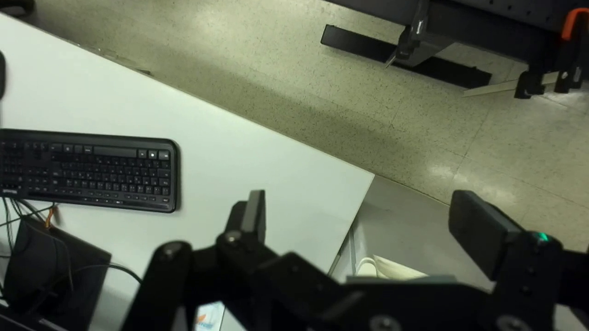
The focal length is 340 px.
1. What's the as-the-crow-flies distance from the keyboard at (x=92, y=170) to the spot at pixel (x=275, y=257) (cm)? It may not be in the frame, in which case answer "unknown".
About 83.1 cm.
